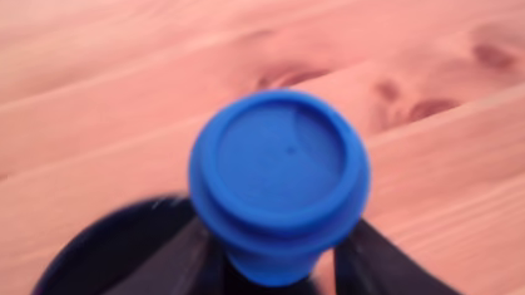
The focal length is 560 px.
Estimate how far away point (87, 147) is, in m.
0.295
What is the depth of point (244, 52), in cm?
33.4
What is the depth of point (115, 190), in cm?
28.0
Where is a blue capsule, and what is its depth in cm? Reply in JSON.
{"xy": [281, 178], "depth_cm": 10.8}
